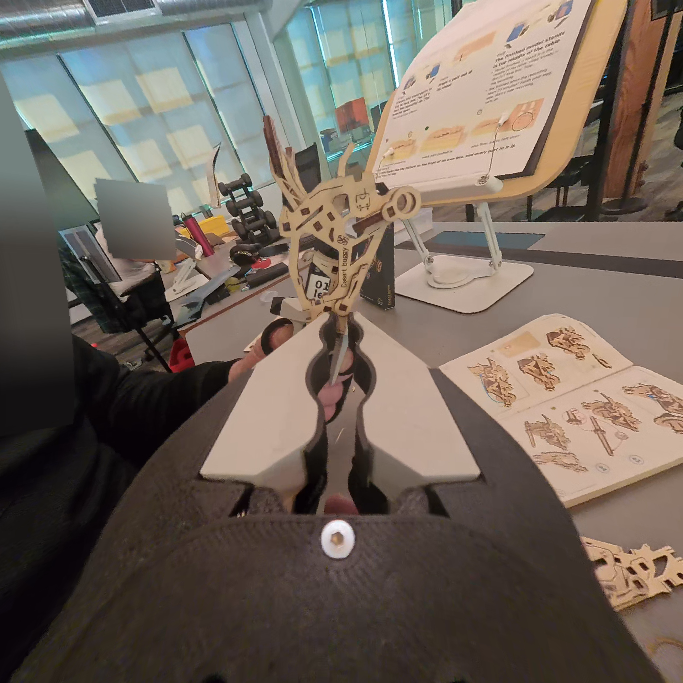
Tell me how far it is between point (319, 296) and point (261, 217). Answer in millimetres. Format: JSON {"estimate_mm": 1344}
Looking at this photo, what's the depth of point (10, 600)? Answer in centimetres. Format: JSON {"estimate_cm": 17.7}
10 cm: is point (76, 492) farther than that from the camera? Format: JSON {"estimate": true}
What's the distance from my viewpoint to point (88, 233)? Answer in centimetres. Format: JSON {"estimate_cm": 149.3}
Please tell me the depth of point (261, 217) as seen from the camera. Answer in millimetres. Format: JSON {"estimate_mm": 1326}
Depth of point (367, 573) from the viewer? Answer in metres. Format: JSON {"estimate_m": 0.045}
